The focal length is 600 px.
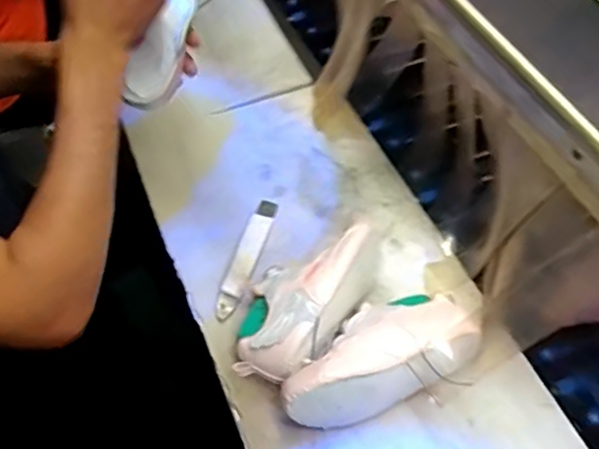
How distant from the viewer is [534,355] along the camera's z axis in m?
0.675

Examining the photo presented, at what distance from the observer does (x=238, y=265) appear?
667 millimetres

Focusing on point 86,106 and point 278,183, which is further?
point 278,183

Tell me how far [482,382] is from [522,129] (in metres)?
0.246

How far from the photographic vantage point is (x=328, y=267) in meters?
0.602

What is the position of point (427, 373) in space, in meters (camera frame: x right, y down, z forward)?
(0.118, 0.140, 0.569)

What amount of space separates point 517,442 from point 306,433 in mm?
196

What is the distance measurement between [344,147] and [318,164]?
44mm

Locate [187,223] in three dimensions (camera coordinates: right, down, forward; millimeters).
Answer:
(-136, -1, 716)

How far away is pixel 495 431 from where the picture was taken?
0.580 metres

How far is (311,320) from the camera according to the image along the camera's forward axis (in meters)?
0.566

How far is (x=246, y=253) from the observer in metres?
0.685

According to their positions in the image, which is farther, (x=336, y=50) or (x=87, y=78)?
(x=336, y=50)

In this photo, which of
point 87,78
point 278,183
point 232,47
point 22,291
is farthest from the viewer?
point 232,47

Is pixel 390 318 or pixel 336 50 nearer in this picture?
pixel 390 318

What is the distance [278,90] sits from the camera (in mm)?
876

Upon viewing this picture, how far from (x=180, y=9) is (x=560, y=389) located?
0.550 meters

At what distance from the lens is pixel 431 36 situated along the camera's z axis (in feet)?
2.066

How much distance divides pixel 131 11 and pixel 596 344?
0.582 meters

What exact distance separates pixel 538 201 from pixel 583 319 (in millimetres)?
195

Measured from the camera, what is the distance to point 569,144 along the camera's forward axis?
1.626 feet

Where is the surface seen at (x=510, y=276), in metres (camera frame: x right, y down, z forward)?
(0.183, 0.046, 0.546)

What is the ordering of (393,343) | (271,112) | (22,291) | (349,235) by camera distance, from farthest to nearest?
(271,112) > (349,235) > (393,343) > (22,291)
